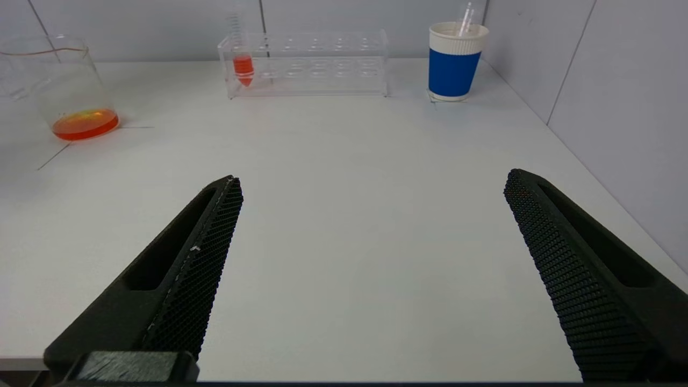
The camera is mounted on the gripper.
Tell me the distance from the camera to the surface at (354,208). Give it in metres. From the lens, the surface at (354,208) is about 0.324 metres away.
How far away from the viewer does the surface at (571,49) sit? Give it in metres. In camera coordinates, the surface at (571,49) has a depth of 0.392 metres.
How far away from the viewer does the surface at (146,160) sit? Give it in metres. The depth of the surface at (146,160) is 0.392 metres.
The surface at (223,147): more than 0.61 metres from the lens or not? nope
Is the surface at (73,58) more distant from the camera than 0.96 metres? nope
Please estimate how far the surface at (214,152) lies from the surface at (571,49). Give it in metres. distance from the surface at (214,152) to the surface at (571,49) is roughly 0.422 metres
What depth would a depth sensor at the camera report for the surface at (451,152)? Give it in metres. The camera sees the surface at (451,152) at a depth of 0.397 metres.
Report the point-to-point distance between the surface at (354,208) and the surface at (451,152). Give it in metres. The 3D distance between the surface at (354,208) and the surface at (451,152) comes to 0.147 metres.
